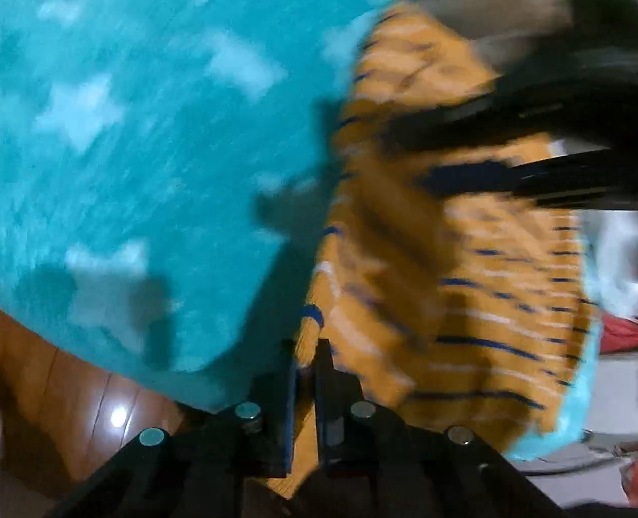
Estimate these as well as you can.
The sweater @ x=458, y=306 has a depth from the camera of seven inches.
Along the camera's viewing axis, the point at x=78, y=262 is four inches out.
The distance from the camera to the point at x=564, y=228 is ten inches.
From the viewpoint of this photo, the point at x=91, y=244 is five inches away.
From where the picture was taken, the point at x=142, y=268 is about five inches away.
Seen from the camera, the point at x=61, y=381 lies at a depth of twenty-four inches.
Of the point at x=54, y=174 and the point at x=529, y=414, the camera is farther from the point at x=529, y=414.
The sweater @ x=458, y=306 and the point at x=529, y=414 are five inches apart.
